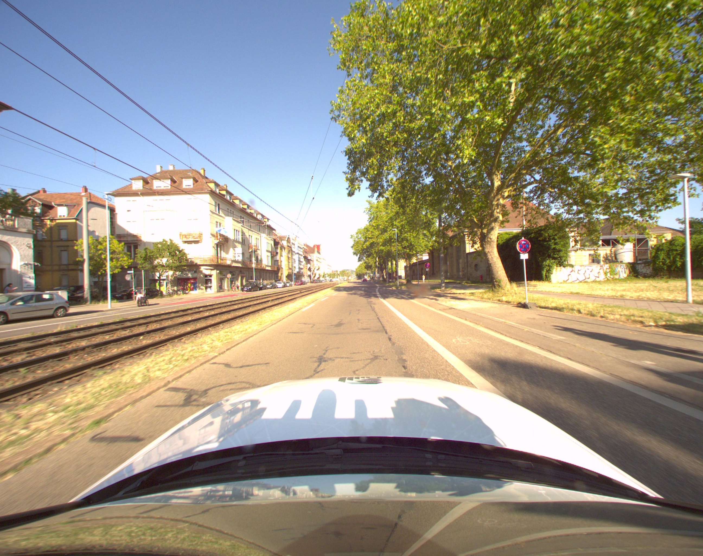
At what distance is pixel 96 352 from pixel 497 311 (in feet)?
41.6

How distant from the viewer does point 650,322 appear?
272 inches

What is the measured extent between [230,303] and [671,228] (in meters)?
101

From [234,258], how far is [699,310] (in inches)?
1995

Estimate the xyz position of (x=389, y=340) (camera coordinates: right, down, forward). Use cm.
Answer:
(81, 156, 654)

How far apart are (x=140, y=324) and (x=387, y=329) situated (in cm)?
911

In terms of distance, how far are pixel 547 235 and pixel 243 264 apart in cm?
4921

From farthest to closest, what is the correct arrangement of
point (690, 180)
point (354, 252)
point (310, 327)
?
point (354, 252), point (690, 180), point (310, 327)

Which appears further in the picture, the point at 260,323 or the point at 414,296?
the point at 414,296

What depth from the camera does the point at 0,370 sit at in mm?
4788

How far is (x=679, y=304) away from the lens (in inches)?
362

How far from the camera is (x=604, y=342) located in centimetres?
562

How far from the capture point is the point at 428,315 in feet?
35.2

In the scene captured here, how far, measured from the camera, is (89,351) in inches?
242

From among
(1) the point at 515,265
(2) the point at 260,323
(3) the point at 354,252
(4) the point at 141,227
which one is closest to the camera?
(2) the point at 260,323

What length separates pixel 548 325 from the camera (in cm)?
766

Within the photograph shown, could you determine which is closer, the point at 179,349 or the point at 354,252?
the point at 179,349

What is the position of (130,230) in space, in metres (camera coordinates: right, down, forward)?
(-34.54, -6.94, 40.29)

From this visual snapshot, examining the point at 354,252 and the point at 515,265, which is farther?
the point at 354,252

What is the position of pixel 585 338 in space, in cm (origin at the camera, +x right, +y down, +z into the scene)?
(522, 140, 600)

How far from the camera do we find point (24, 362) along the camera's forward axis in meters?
5.10

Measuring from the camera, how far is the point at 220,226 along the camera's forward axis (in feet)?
144

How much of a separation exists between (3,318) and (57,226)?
40.4 m
